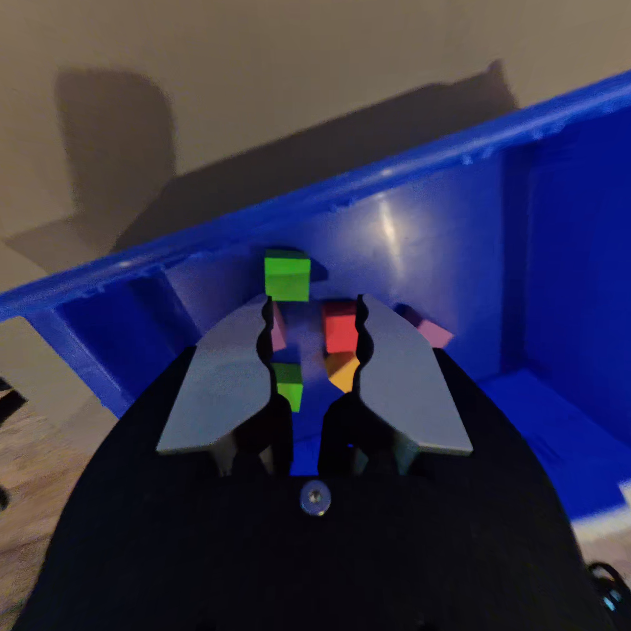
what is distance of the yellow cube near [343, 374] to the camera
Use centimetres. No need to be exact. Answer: About 18 centimetres
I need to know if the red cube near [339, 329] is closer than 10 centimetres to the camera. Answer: No
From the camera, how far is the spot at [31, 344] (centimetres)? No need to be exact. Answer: About 18 centimetres
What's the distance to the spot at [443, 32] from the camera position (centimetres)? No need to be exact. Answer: About 13 centimetres
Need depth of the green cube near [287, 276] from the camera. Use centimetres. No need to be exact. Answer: About 15 centimetres
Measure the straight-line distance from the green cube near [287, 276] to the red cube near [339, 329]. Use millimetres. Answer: About 47 millimetres
